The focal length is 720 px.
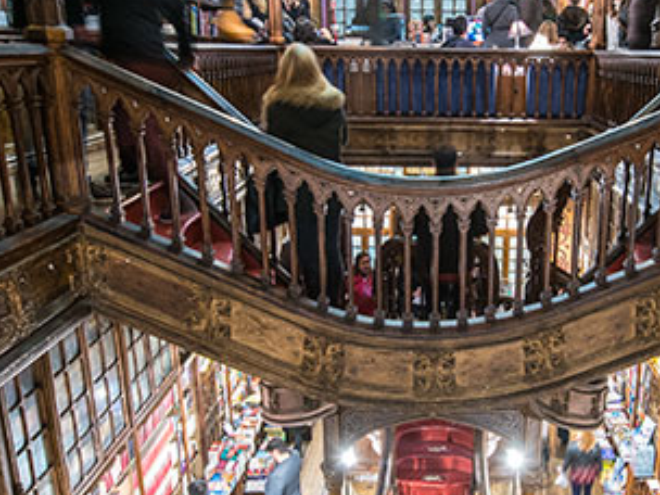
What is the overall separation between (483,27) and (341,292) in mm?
5820

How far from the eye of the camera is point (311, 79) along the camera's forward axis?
12.1 ft

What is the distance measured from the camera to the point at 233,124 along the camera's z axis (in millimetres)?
3023

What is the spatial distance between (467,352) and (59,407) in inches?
102

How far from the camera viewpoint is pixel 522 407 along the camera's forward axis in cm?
333

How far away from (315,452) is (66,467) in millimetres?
3964

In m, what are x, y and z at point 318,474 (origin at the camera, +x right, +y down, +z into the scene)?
(-0.05, 2.40, 7.73)

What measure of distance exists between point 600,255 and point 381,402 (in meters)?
1.21

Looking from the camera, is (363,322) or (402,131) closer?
(363,322)

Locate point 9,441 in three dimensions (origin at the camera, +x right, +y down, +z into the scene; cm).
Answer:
(-157, 99, 401)

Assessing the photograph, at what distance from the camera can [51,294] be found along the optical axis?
319 centimetres

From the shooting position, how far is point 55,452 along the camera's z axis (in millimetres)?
4504

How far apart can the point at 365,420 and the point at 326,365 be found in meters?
1.16

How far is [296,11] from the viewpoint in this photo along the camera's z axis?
29.0 feet

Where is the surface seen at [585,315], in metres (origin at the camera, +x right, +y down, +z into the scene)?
(1.17, 0.31, 3.10)

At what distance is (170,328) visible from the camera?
3370 millimetres

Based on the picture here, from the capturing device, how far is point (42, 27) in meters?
3.10

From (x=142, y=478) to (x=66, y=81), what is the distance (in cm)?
365

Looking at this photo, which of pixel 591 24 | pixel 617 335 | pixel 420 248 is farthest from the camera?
pixel 591 24

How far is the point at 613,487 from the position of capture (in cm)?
669

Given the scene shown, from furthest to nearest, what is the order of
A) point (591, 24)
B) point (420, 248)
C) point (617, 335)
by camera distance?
point (591, 24) → point (420, 248) → point (617, 335)

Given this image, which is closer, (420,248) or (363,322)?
(363,322)
